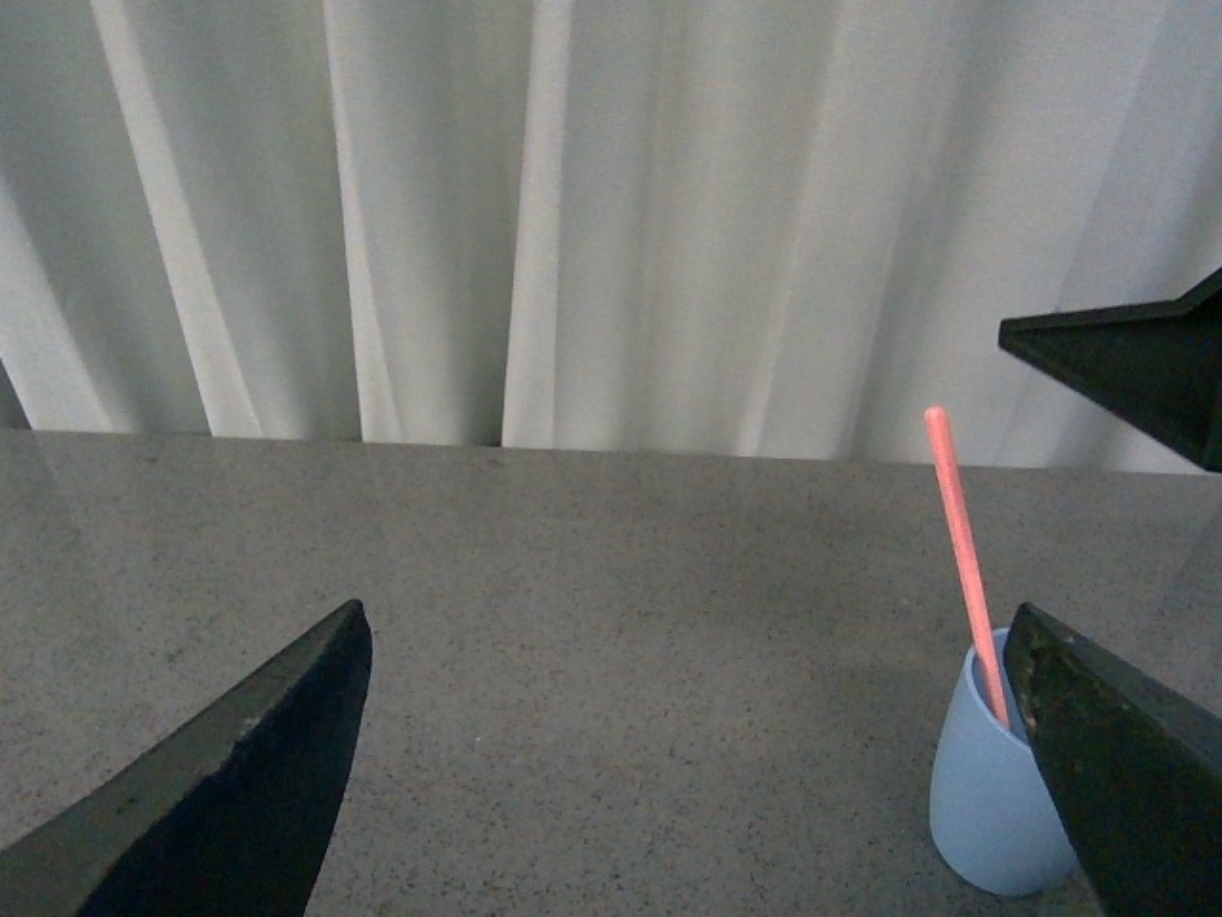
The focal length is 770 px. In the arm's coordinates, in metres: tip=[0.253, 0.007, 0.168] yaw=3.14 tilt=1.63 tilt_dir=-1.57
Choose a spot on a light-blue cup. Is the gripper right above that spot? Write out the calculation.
Light-blue cup: pixel (999, 858)
Spot straight below the gripper: below the image
Offset right in the image ≈ 0.163 m
Offset up in the image ≈ 0.129 m
Image right, in the arm's axes = (cos(yaw), sin(yaw)) = (cos(3.14), sin(3.14)) = (-1.000, 0.002)
Image up, in the arm's axes = (-sin(yaw), cos(yaw)) = (-0.002, -1.000)
Move = offset right × image right + offset up × image up = 0.163 × (-1.000, 0.002) + 0.129 × (-0.002, -1.000) = (-0.163, -0.129) m
Goal = tip + move = (0.253, 0.007) + (-0.163, -0.129) = (0.090, -0.122) m
Length of the move = √((-0.163)² + (-0.129)²) = 0.208 m
Lined up (within 0.02 m)? 0.208 ≥ 0.02, so no
